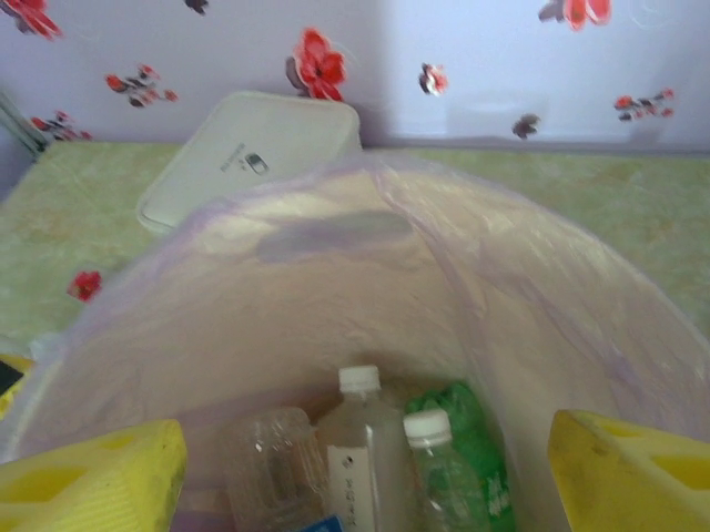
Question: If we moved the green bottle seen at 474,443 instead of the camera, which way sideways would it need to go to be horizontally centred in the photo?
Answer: left

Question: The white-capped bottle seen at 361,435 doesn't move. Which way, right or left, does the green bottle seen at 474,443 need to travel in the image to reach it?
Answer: left

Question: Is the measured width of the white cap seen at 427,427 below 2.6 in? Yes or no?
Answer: Yes

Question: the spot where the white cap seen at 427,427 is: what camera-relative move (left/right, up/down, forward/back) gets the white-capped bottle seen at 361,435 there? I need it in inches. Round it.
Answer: 2 to the right; 0 up; 0 back

